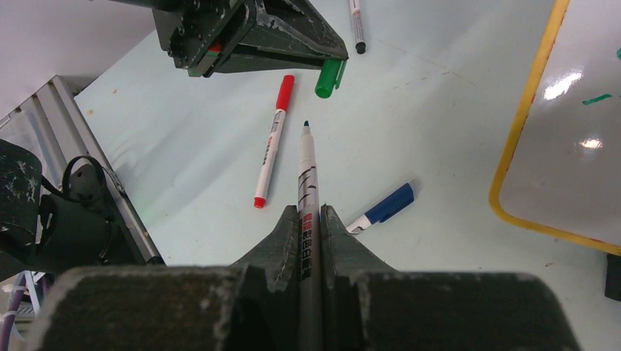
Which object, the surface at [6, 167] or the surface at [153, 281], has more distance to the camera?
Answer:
The surface at [6, 167]
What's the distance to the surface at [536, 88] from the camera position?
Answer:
0.170 m
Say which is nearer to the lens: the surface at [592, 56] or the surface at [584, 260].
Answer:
The surface at [592, 56]
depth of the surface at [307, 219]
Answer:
0.120 m
